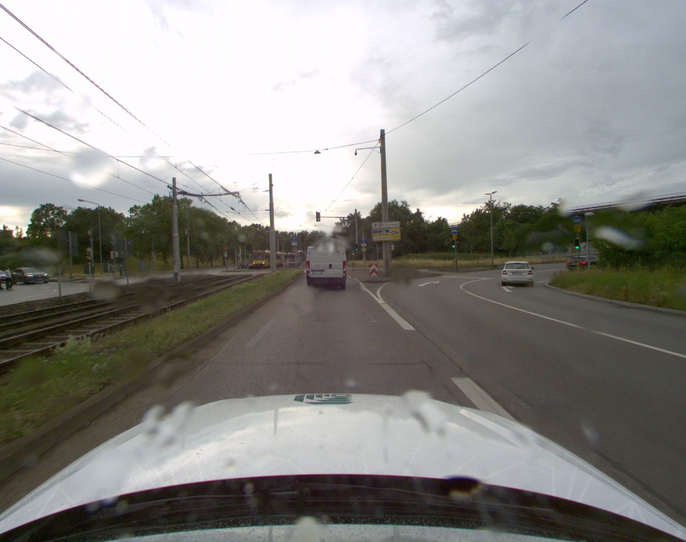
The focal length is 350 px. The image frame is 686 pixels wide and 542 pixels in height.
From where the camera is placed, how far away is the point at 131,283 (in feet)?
74.0

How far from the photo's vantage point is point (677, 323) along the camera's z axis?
8.64 metres

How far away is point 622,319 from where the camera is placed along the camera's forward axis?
9.00 metres

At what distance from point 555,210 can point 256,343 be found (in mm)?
75096

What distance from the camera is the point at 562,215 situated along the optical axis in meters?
67.5

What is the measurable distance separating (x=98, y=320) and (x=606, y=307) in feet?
49.6

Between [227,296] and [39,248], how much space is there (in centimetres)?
8984

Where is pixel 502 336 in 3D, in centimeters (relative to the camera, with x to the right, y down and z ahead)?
(303, 123, 707)

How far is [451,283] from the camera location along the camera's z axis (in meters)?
21.6

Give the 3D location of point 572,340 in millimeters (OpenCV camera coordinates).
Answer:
(4111, 1221, 6726)

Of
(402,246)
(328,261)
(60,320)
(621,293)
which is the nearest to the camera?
(60,320)

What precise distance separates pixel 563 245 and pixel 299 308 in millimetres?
64782

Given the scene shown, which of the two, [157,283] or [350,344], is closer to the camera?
[350,344]

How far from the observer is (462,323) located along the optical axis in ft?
27.5

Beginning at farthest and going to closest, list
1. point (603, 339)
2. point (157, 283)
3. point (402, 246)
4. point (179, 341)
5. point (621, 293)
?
1. point (402, 246)
2. point (157, 283)
3. point (621, 293)
4. point (603, 339)
5. point (179, 341)

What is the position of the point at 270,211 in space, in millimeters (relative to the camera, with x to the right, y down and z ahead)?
(-6337, -5070, 29752)

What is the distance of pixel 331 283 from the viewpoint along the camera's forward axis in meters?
17.3

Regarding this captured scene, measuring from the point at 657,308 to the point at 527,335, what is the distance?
6.80 meters

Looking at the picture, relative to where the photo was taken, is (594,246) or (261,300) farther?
(594,246)

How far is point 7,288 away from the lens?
27314 mm

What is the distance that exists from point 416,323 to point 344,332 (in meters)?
1.96

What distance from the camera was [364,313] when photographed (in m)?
9.76

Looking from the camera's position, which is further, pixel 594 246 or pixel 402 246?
pixel 402 246
